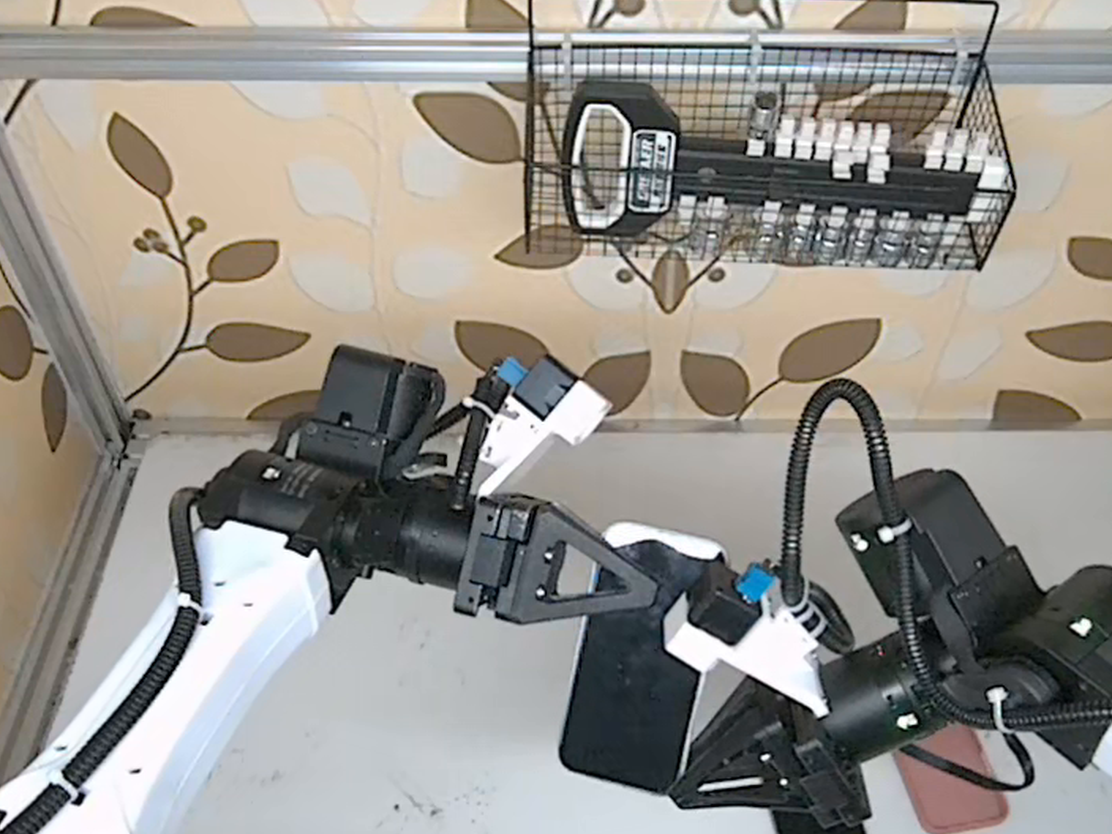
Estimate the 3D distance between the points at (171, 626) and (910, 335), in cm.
86.3
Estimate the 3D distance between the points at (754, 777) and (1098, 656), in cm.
22.5
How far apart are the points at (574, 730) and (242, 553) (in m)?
0.21
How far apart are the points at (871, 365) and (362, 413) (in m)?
0.71
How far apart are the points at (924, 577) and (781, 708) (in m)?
0.10
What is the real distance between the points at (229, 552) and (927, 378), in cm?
85.9
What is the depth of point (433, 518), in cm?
64.5
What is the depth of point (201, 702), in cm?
49.8
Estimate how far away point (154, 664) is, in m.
0.49
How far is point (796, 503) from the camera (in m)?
0.58
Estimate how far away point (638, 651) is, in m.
0.68
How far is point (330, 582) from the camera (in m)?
0.57
